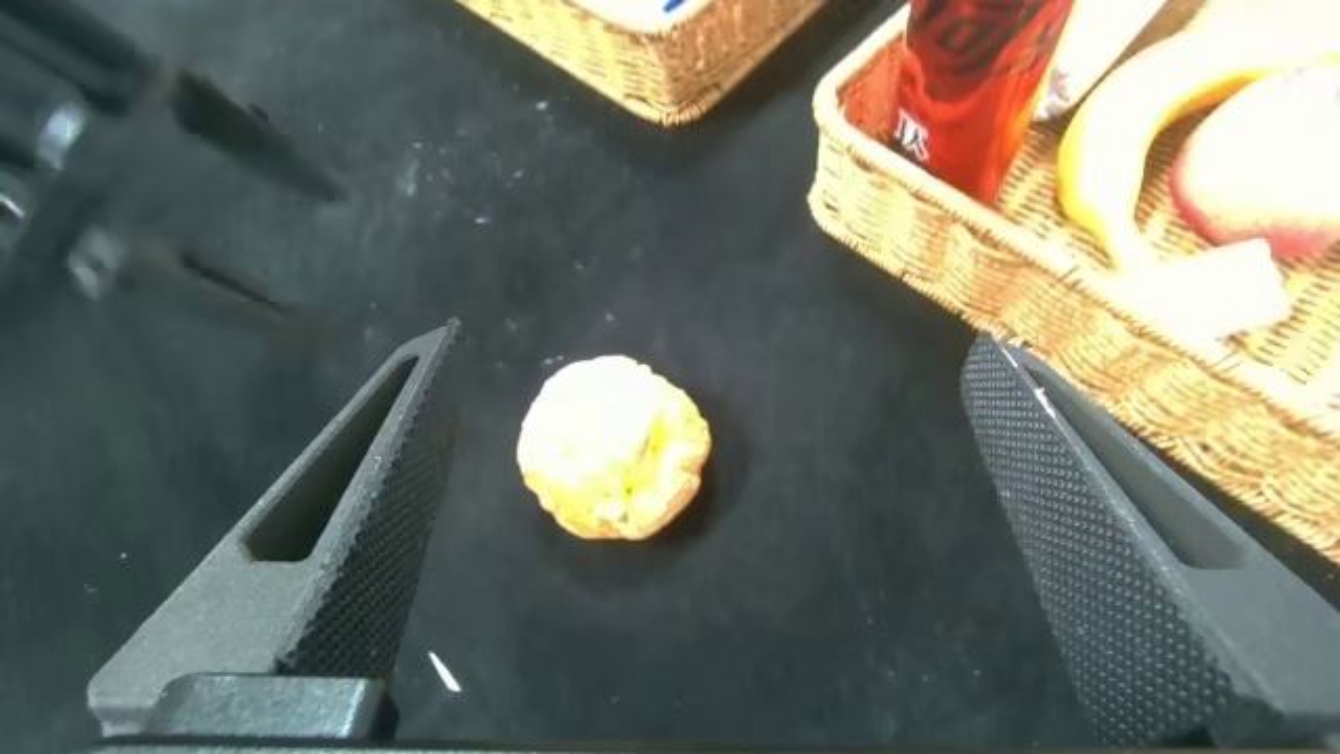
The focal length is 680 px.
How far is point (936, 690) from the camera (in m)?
0.25
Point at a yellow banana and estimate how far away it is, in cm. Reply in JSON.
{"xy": [1194, 70], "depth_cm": 31.0}
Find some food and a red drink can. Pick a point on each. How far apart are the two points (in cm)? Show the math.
Food: at (616, 438), depth ≈ 26.9 cm
Red drink can: at (978, 51), depth ≈ 23.7 cm
Offset in the image plane ≈ 19.0 cm
Depth offset = 26.9 − 23.7 = 3.2 cm
Straight-line distance = √(offset in the image plane² + depth offset²) = √(19.0² + 3.2²) = 19.3 cm
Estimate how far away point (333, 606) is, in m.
0.08
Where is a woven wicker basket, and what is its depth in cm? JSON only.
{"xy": [1230, 401], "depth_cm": 23.2}
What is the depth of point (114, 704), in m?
0.06
